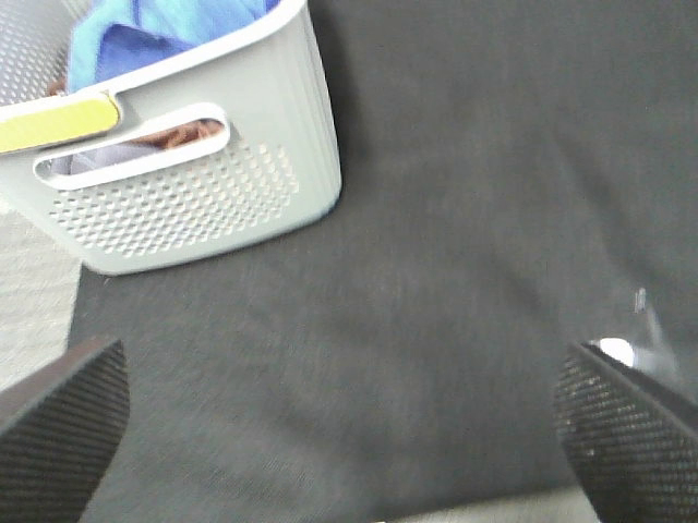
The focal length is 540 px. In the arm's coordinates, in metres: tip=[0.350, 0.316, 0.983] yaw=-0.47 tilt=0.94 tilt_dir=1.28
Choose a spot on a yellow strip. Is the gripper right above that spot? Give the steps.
Yellow strip: at (55, 122)
Going straight down, the gripper lands at: (432, 505)
Gap right in the image ≈ -0.178 m
Gap up in the image ≈ 0.174 m
Image right, in the arm's axes = (cos(yaw), sin(yaw)) = (cos(-0.47), sin(-0.47)) = (0.892, -0.453)
Image up, in the arm's axes = (-sin(yaw), cos(yaw)) = (0.453, 0.892)
Move = gap right × image right + gap up × image up = -0.178 × (0.892, -0.453) + 0.174 × (0.453, 0.892) = (-0.080, 0.236) m
New position = tip + move = (0.350, 0.316) + (-0.080, 0.236) = (0.270, 0.552) m
Distance to move = √((-0.080)² + 0.236²) = 0.249 m
Lined up (within 0.02 m)? 0.249 ≥ 0.02, so no
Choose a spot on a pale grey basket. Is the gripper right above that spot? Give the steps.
Pale grey basket: at (197, 185)
Going straight down, the gripper lands at: (432, 505)
Gap right in the image ≈ -0.141 m
Gap up in the image ≈ 0.194 m
Image right, in the arm's axes = (cos(yaw), sin(yaw)) = (cos(-0.47), sin(-0.47)) = (0.892, -0.453)
Image up, in the arm's axes = (-sin(yaw), cos(yaw)) = (0.453, 0.892)
Move = gap right × image right + gap up × image up = -0.141 × (0.892, -0.453) + 0.194 × (0.453, 0.892) = (-0.038, 0.237) m
New position = tip + move = (0.350, 0.316) + (-0.038, 0.237) = (0.312, 0.553) m
Distance to move = √((-0.038)² + 0.237²) = 0.240 m
Lined up (within 0.02 m)? 0.240 ≥ 0.02, so no
